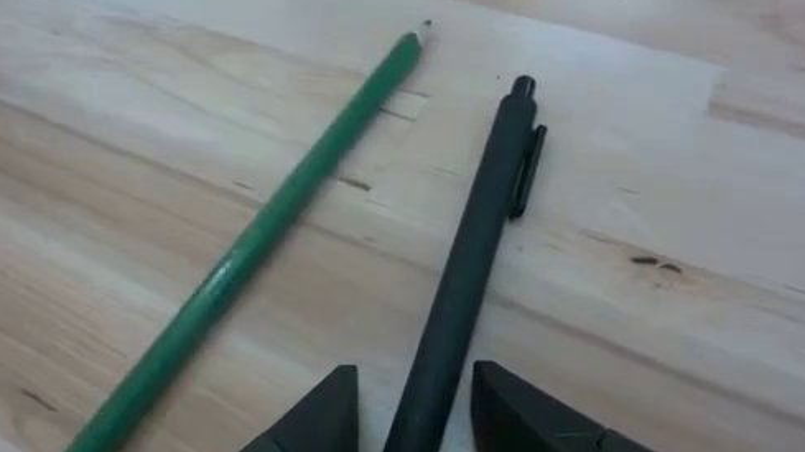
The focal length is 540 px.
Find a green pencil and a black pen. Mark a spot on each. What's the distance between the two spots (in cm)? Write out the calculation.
Green pencil: at (249, 253), depth ≈ 13.0 cm
Black pen: at (471, 239), depth ≈ 12.2 cm
Difference across the image ≈ 5.2 cm
Depth difference = 13.0 − 12.2 = 0.8 cm
Total distance = √(difference across the image² + depth difference²) = √(5.2² + 0.8²) = 5.3 cm
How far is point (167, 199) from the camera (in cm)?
14.4
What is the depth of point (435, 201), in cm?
13.7
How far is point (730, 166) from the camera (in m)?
0.135
